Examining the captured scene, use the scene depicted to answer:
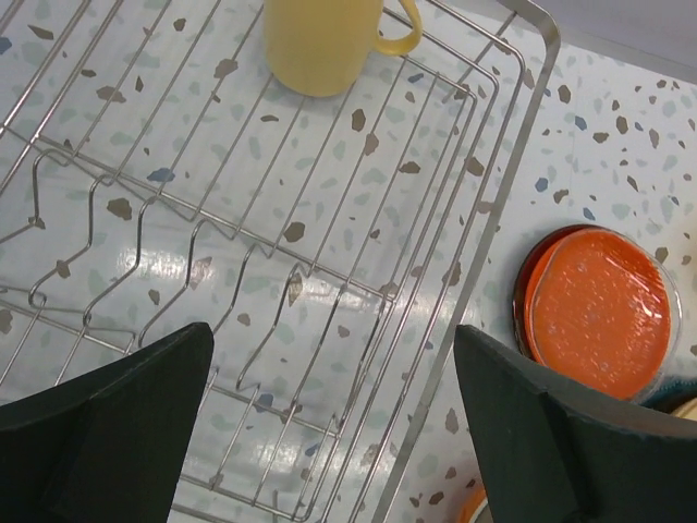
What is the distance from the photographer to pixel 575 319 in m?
0.371

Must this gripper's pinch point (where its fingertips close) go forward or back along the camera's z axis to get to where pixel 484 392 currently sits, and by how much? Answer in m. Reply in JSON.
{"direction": "back", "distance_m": 0.032}

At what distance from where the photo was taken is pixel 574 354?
36.7cm

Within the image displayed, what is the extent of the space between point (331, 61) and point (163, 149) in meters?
0.146

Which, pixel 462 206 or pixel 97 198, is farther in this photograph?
pixel 462 206

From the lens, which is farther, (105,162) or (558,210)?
(558,210)

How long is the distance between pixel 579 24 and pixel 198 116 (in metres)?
0.389

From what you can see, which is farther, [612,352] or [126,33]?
[612,352]

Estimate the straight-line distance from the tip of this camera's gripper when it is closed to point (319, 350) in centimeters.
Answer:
19.5

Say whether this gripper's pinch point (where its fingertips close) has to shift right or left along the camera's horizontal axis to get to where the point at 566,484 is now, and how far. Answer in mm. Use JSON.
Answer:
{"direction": "right", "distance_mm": 45}

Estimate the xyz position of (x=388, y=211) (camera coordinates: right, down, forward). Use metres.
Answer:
(0.028, -0.045, 0.362)

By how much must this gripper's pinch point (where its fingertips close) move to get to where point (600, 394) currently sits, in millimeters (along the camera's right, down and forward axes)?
(60, 3, -60)

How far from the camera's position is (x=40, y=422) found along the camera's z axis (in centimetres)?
6.9

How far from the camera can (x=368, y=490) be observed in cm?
33.5

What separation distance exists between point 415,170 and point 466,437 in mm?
233

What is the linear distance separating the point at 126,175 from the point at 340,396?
0.768ft

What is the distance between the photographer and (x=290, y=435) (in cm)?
32.6

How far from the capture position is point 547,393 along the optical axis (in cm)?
8.6

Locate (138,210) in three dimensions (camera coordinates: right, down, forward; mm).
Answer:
(-163, -41, 318)

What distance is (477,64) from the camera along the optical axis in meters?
0.390

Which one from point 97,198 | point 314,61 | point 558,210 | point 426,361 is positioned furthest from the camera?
point 558,210

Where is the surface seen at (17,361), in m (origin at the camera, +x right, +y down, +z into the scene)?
(-0.233, 0.066, 0.290)

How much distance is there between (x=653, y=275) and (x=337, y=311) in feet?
0.958

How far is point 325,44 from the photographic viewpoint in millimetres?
272

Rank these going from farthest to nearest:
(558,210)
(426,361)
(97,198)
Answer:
(558,210) > (426,361) > (97,198)

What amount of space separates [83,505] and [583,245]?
394 millimetres

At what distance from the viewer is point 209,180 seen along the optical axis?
1.088 feet
